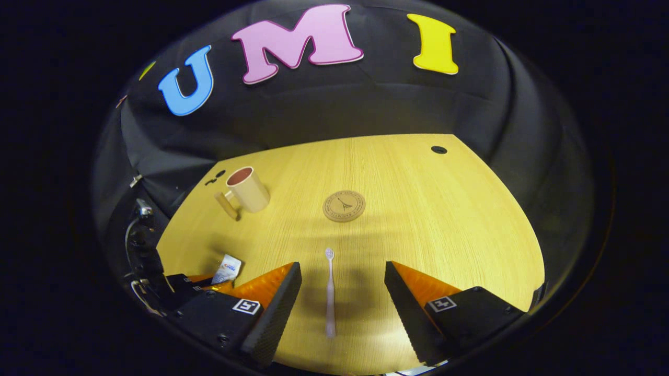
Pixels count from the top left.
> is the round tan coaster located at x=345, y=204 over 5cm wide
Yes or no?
Yes
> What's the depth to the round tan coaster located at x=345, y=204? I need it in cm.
35.1cm
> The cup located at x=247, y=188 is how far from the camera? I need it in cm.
33.4cm
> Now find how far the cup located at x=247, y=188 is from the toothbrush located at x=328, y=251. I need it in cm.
22.8cm
